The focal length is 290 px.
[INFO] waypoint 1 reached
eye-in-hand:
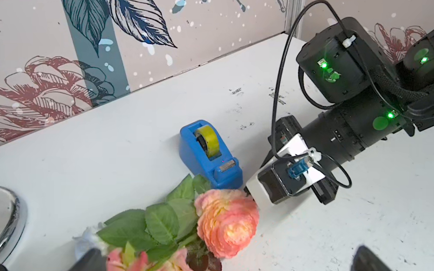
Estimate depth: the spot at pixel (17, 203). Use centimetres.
About 42 cm

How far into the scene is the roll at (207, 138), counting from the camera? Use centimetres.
About 45 cm

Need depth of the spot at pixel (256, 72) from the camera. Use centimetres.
About 72 cm

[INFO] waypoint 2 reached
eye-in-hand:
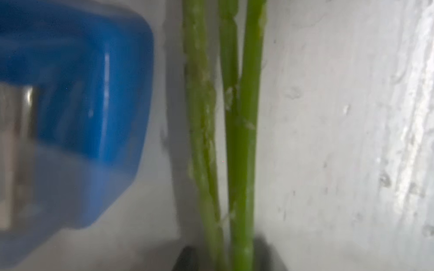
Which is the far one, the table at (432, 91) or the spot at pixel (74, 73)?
The table at (432, 91)

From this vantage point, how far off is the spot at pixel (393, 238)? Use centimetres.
About 10 cm

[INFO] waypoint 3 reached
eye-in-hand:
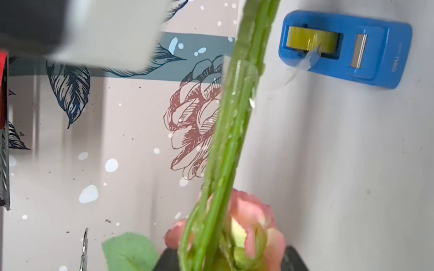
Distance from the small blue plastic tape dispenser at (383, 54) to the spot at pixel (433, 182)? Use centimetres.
About 10 cm

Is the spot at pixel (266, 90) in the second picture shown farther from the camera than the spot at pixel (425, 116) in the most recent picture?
No

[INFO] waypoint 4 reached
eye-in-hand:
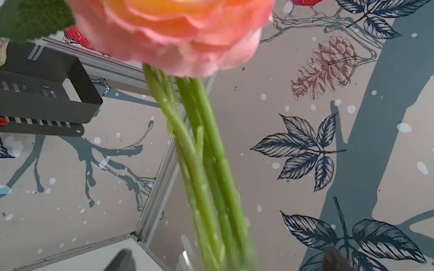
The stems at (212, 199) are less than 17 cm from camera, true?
Yes

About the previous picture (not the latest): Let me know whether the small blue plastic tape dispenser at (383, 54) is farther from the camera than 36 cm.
No

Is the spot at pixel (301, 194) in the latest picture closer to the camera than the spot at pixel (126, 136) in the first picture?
No

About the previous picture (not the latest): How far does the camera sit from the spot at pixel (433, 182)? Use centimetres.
About 22 cm

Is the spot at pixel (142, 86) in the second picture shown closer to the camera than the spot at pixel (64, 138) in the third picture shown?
Yes

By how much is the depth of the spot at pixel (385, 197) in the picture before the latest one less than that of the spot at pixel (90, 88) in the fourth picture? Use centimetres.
21 cm

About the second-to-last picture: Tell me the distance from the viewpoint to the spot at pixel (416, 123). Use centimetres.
About 23 cm

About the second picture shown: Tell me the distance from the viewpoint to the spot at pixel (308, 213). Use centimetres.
About 10 cm

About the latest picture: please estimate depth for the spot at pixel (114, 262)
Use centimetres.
About 9 cm

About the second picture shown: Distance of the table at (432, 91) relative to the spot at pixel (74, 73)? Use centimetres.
About 9 cm

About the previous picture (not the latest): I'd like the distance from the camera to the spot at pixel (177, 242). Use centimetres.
About 12 cm

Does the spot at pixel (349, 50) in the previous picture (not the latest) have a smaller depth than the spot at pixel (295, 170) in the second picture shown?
No

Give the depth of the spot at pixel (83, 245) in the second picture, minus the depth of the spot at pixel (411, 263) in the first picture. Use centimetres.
-26 cm

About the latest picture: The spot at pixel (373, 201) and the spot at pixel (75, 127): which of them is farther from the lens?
The spot at pixel (373, 201)

